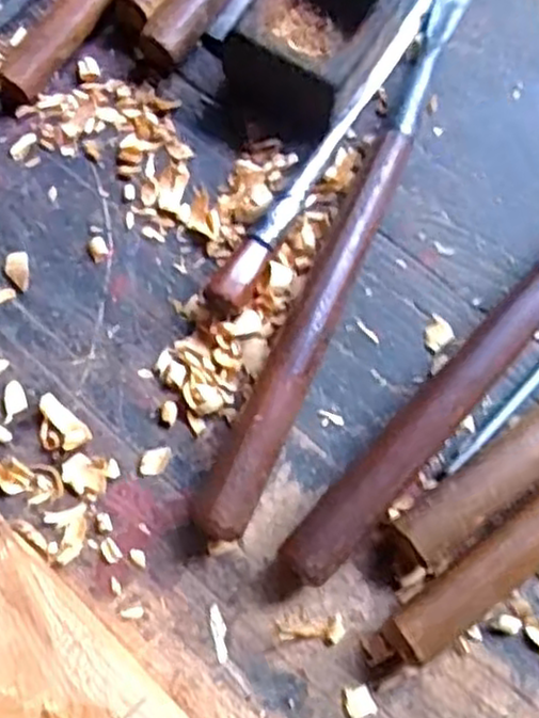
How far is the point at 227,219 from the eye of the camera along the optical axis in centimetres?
28.6

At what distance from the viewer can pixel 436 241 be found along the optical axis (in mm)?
289

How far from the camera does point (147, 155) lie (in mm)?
294

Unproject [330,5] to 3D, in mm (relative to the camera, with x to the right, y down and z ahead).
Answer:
(22, -127, 294)

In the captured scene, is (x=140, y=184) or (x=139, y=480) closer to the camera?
(x=139, y=480)

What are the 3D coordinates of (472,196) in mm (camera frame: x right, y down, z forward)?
(73, -58, 294)

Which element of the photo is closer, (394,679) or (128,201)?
(394,679)

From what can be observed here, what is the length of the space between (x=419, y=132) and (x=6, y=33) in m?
0.159

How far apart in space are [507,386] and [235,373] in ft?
0.298

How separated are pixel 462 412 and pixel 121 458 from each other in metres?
0.110

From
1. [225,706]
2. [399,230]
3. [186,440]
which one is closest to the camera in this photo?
[225,706]

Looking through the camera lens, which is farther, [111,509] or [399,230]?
[399,230]

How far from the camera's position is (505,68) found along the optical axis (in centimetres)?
30.8

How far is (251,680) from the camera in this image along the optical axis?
239 mm

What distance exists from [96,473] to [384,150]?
14.6 cm

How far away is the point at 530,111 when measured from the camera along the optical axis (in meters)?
0.305

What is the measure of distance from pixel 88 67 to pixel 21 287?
9.1cm

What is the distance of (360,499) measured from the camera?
23.9cm

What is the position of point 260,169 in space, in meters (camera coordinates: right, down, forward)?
(-0.003, -0.068, 0.291)

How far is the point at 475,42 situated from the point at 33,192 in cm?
17.4

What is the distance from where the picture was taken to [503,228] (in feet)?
0.956

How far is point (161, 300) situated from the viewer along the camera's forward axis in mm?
278

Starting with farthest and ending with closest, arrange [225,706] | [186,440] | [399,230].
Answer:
[399,230]
[186,440]
[225,706]
